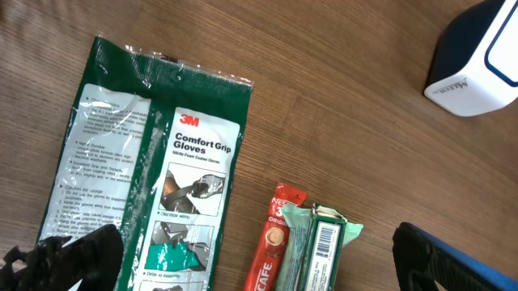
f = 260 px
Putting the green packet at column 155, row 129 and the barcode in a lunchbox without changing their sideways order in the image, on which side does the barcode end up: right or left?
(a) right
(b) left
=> a
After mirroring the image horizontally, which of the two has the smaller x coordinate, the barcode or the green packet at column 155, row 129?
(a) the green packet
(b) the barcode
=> b
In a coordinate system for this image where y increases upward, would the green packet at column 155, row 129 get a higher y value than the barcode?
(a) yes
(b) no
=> a
